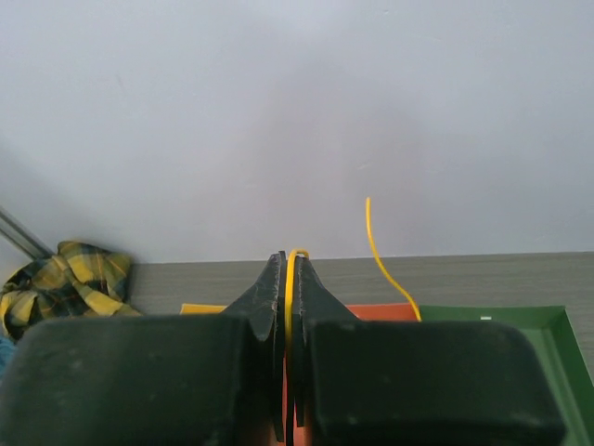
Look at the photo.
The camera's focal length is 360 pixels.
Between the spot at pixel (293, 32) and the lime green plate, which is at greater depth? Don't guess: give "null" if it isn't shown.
null
